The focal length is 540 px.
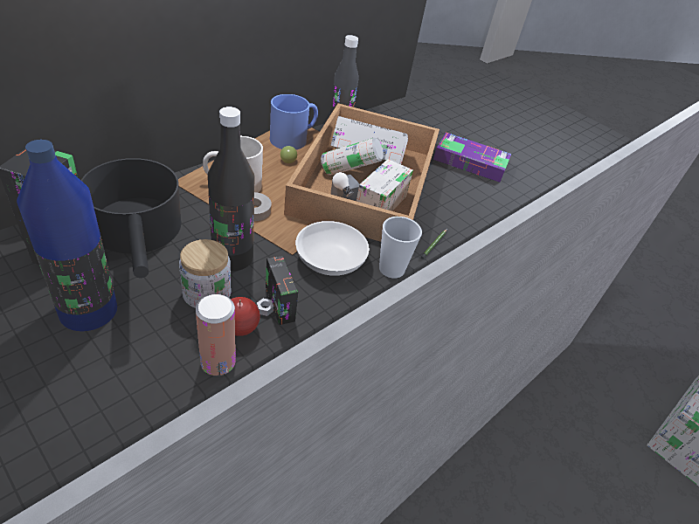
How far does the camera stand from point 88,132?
4.474 feet

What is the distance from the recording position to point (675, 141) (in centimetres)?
117.6

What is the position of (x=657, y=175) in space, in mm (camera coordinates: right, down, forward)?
(725, -203, 1269)

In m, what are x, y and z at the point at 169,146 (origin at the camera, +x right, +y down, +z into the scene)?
(-0.518, -0.334, 1.556)

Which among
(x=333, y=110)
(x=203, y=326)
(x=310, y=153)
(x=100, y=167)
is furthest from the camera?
(x=333, y=110)

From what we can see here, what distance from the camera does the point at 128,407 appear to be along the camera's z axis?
770 millimetres

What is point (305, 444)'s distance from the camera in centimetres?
70.4

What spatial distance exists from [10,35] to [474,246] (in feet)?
3.483

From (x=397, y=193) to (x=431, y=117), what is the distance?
1.573 feet

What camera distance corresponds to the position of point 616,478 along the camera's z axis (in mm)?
1695

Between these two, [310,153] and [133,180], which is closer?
[133,180]

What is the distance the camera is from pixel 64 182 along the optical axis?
2.282 feet

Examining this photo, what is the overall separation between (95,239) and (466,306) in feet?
1.822

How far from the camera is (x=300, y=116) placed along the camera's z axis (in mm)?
1246

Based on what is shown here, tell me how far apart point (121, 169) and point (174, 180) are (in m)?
0.111

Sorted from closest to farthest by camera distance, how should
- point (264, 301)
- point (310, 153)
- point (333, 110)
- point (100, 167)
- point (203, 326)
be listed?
point (203, 326) < point (264, 301) < point (100, 167) < point (310, 153) < point (333, 110)

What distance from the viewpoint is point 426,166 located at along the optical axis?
1.191m

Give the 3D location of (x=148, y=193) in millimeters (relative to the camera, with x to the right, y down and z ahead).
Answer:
(-408, -139, 1091)

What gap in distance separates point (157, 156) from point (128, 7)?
41.6cm

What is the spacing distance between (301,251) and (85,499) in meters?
0.645

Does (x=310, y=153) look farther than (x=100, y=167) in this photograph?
Yes

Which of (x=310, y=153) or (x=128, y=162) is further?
(x=310, y=153)

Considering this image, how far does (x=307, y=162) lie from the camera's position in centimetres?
116.2
